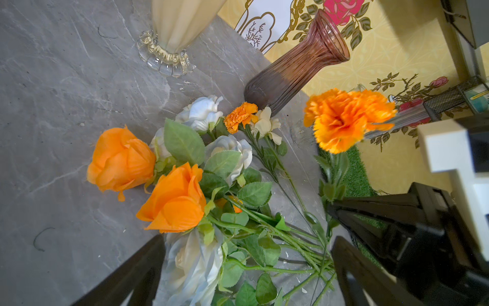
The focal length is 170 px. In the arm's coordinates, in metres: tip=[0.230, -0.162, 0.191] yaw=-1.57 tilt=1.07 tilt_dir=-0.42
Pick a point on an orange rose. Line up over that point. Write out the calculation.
Orange rose: pixel (121, 168)
Spot straight below the gripper: (174, 241)
Gap right in the image ≈ -0.069 m
Gap up in the image ≈ 0.062 m
Image right, in the arm's axes = (cos(yaw), sin(yaw)) = (cos(-1.57), sin(-1.57)) = (0.001, -1.000)
Image up, in the arm's axes = (-sin(yaw), cos(yaw)) = (1.000, 0.001)
Move = gap right × image right + gap up × image up = -0.069 × (0.001, -1.000) + 0.062 × (1.000, 0.001) = (0.062, 0.069) m
New position = tip + move = (0.230, -0.162) + (0.062, 0.069) = (0.292, -0.093) m
Length of the move = √(0.062² + 0.069²) = 0.093 m
Lined up to begin with (within 0.02 m)? 0.093 ≥ 0.02, so no
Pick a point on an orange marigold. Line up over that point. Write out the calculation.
Orange marigold: pixel (242, 115)
Spot straight below the gripper: (174, 241)
Gap right in the image ≈ 0.092 m
Gap up in the image ≈ 0.205 m
Image right, in the arm's axes = (cos(yaw), sin(yaw)) = (cos(-1.57), sin(-1.57)) = (0.001, -1.000)
Image up, in the arm's axes = (-sin(yaw), cos(yaw)) = (1.000, 0.001)
Move = gap right × image right + gap up × image up = 0.092 × (0.001, -1.000) + 0.205 × (1.000, 0.001) = (0.205, -0.092) m
New position = tip + move = (0.230, -0.162) + (0.205, -0.092) = (0.435, -0.254) m
Length of the move = √(0.205² + (-0.092)²) = 0.225 m
Lined up to begin with (within 0.02 m)? 0.225 ≥ 0.02, so no
